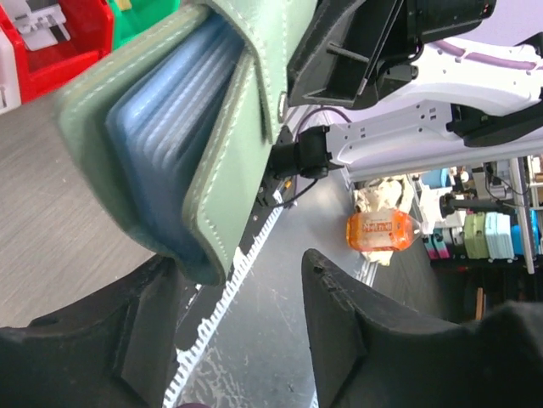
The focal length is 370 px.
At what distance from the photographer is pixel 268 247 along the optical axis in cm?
70.1

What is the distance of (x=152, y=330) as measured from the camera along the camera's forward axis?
95mm

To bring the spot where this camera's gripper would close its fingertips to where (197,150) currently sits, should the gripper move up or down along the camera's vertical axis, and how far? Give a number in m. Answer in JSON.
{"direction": "up", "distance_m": 0.031}

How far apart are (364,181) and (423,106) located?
54.8cm

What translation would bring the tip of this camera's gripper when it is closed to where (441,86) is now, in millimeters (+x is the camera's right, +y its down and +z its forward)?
(181, -135, 226)

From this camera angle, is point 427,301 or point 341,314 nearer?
point 341,314

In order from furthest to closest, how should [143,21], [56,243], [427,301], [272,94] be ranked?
[427,301]
[143,21]
[56,243]
[272,94]

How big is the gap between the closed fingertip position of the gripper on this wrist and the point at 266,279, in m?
0.550

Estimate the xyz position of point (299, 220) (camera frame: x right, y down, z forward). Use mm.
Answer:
(58, 36, 803)

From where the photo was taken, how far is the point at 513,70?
39.2cm

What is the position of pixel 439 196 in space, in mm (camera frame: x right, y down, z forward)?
(714, -31, 1610)

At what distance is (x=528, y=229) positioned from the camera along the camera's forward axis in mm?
1049

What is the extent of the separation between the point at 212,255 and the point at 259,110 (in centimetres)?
4.2

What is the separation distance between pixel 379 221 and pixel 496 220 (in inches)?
174.22

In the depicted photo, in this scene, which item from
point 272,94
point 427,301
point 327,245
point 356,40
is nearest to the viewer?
point 272,94

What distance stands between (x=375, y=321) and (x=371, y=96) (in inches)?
11.18

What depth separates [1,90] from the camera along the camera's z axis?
0.314 meters

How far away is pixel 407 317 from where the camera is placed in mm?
77

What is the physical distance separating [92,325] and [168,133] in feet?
0.135

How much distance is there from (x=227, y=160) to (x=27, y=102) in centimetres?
39.4

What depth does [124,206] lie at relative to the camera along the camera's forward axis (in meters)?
0.097

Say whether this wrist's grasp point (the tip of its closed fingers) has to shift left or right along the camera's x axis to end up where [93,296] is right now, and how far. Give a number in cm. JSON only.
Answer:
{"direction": "left", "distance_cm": 3.1}

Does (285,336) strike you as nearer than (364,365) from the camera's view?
No

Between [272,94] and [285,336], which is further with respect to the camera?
[285,336]

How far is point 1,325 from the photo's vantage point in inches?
13.02

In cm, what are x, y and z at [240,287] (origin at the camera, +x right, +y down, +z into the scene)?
(-5.3, 14.2, 62.2)

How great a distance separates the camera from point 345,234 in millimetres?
999
